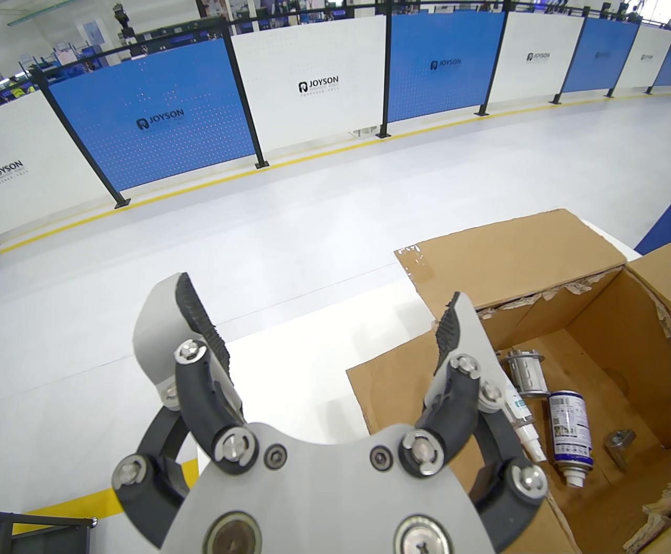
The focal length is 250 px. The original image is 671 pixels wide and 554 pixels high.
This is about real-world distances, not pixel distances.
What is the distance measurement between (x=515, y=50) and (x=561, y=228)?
12.897 ft

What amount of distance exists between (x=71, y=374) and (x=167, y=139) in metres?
2.066

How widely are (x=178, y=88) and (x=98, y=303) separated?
184.7 centimetres

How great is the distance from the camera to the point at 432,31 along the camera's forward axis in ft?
7.551

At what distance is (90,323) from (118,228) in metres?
1.076

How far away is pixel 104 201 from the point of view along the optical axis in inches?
94.50

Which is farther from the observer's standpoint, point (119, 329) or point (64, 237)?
point (64, 237)

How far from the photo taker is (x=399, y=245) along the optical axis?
5.378ft

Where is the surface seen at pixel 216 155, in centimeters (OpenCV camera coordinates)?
(-109.1, -127.3, 246.0)

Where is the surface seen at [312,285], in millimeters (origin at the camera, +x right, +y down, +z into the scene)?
(-79, 17, 1485)

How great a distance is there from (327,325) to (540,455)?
13.90 inches

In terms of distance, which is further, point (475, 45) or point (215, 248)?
point (475, 45)

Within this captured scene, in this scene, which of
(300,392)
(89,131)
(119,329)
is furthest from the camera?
(89,131)

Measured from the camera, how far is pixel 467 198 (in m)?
1.908

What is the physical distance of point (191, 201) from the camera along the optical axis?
7.597 ft

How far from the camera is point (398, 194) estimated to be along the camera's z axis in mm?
2027

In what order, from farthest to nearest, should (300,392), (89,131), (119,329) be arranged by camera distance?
(89,131)
(119,329)
(300,392)

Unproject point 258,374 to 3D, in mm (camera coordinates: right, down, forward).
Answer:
(-113, 155, 423)

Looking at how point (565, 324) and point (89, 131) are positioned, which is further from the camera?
point (89, 131)

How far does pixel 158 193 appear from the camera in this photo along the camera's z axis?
98.48 inches

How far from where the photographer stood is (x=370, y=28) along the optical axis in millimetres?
2154

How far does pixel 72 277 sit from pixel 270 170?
1900 mm

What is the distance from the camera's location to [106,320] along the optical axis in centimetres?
148.0
